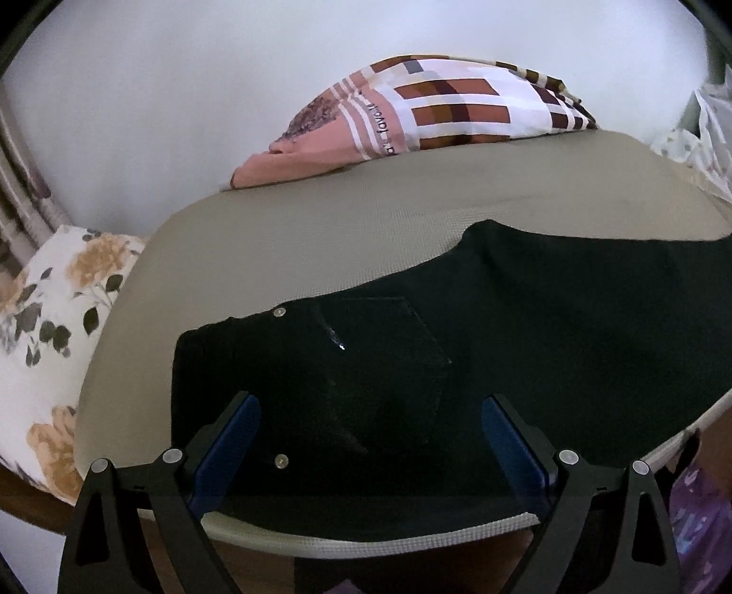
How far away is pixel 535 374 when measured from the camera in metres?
0.173

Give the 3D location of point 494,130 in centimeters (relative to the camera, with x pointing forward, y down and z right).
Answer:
(39.5, -27.9, 21.0)

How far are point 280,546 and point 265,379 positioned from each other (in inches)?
5.02

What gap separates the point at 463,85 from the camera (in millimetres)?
377

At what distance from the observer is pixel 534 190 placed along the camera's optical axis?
32.0 centimetres

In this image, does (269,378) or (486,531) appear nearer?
(486,531)

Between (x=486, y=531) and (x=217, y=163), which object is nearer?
(x=486, y=531)

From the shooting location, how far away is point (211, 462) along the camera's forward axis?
0.067 metres

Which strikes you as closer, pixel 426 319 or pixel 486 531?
pixel 486 531

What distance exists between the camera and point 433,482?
0.479 feet

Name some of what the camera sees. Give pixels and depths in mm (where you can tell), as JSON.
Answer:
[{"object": "beige mattress", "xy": [320, 228], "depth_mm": 361}, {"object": "floral pillow", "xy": [50, 333]}]

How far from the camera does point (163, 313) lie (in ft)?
1.106

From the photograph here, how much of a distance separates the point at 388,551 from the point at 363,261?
0.856 feet

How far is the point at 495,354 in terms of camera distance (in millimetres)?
188

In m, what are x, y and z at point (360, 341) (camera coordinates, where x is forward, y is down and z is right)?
(0.202, 0.031, -0.004)

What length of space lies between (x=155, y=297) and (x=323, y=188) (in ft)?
1.033

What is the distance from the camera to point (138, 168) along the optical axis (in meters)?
0.544

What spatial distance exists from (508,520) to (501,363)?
10.7cm
